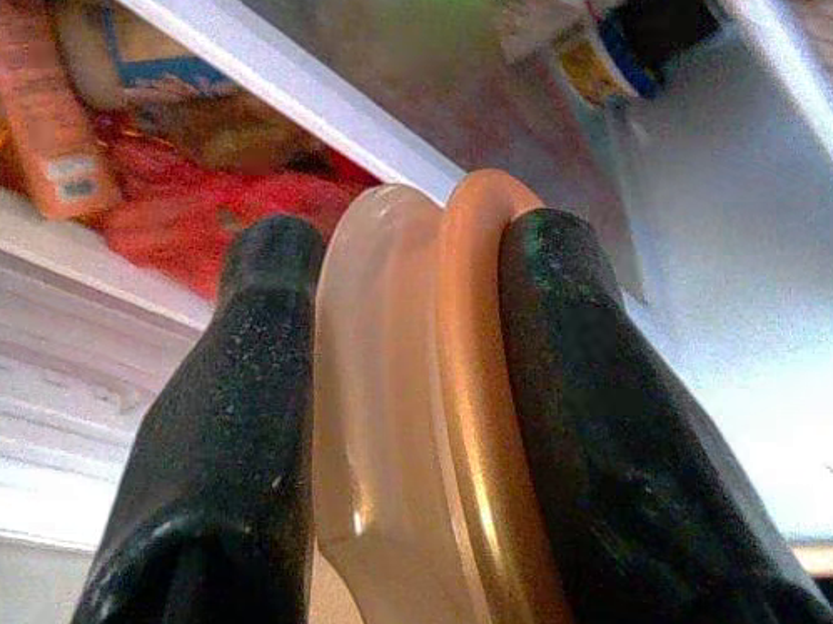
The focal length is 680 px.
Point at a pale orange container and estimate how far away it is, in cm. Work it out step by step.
Location: (65, 169)
Opposite edges: (4, 107), (68, 82)
Span in the image = √((68 − 4)² + (107 − 82)²) = 69 px
Real span ≈ 3.7 cm
Distance from the camera = focal length × real span ÷ span in the image = 680 × 3.7 ÷ 69 = 36.5 cm
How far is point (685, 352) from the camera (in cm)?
49.2
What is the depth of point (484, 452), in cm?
6.5
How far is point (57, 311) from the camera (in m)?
0.491
